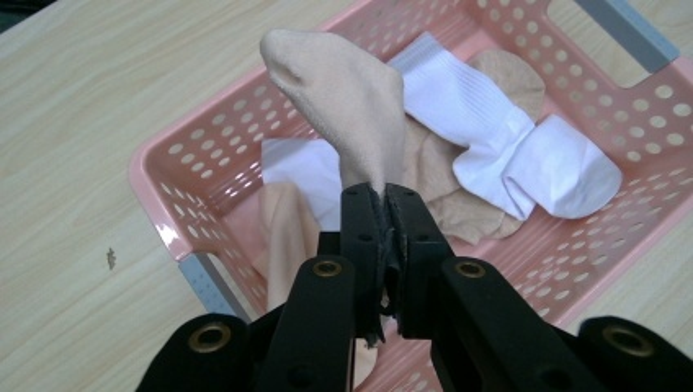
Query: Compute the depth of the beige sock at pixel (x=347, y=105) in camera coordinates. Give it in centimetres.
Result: 12.3 cm
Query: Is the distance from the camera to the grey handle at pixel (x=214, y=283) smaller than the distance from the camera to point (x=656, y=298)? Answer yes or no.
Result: Yes
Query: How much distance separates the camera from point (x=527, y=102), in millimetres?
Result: 283 mm
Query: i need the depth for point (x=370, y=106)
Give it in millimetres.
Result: 131 mm
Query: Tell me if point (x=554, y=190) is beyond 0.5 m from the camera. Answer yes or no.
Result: No
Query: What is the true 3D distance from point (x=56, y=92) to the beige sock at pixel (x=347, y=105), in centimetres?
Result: 29.5 cm
